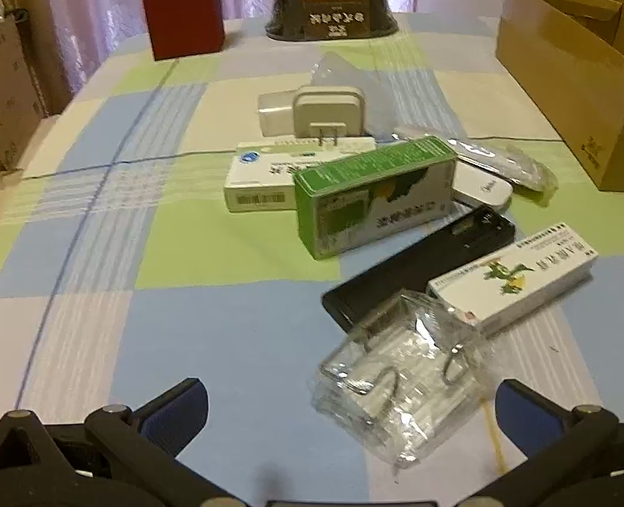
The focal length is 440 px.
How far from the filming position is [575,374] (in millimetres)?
221

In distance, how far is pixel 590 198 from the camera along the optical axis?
0.336 metres

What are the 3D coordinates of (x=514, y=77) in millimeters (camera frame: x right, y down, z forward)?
(264, -240, 511)

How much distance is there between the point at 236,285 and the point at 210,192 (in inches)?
4.29

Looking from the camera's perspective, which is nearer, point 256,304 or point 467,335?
point 467,335

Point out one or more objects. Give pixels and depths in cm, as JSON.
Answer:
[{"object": "white plug adapter", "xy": [327, 111], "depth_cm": 36.0}, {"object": "white ointment box", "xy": [516, 276], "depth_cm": 24.5}, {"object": "open cardboard box", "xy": [623, 94], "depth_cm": 28.3}, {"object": "black remote", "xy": [422, 262], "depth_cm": 27.8}, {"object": "green box", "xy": [372, 197], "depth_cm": 28.2}]

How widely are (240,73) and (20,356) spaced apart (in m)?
0.426

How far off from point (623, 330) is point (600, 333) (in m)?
0.021

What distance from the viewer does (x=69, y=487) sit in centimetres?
5.8

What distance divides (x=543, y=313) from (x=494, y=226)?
7.6cm

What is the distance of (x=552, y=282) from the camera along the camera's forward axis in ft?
0.794

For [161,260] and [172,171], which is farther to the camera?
[172,171]

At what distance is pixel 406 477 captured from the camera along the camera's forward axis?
0.194m

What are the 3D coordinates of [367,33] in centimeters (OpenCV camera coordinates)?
(7.8, -33.4, 60.7)

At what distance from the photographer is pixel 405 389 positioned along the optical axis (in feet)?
0.681

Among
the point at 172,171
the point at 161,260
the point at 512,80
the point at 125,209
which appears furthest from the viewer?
the point at 512,80

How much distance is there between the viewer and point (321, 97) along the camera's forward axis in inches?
14.11

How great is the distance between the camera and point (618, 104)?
29.3 cm
